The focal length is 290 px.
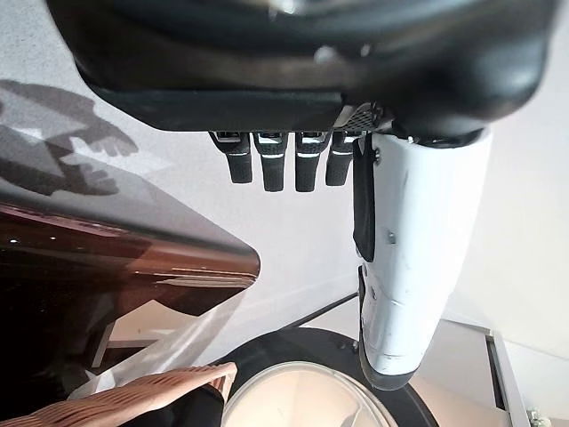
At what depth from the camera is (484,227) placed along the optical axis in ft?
3.848

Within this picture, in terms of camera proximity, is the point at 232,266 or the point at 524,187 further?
the point at 524,187

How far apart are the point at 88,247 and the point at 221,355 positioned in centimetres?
74.5

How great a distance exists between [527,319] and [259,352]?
119.9cm

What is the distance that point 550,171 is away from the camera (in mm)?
1008

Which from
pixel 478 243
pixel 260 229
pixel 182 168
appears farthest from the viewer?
pixel 478 243

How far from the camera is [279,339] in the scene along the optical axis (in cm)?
55.4

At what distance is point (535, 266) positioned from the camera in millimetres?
1091

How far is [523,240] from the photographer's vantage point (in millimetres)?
1097

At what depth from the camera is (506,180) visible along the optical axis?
3.579 feet

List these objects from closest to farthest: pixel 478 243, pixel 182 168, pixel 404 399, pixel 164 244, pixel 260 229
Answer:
pixel 164 244 → pixel 404 399 → pixel 182 168 → pixel 260 229 → pixel 478 243

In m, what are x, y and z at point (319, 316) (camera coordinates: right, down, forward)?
(0.128, 0.475, 1.271)

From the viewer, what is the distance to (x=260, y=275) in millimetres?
906

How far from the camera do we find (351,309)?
4.578ft

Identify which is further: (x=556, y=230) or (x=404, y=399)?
(x=556, y=230)

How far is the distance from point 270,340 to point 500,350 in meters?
0.991

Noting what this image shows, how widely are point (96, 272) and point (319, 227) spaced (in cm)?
93.9

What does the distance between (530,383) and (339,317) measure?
0.798m

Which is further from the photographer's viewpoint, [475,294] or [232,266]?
[475,294]

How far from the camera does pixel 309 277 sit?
45.70 inches

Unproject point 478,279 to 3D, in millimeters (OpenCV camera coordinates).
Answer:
(817, 303, 1231)

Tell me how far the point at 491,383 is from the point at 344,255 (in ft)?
2.278

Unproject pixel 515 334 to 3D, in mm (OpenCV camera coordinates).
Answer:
(938, 522, 1179)
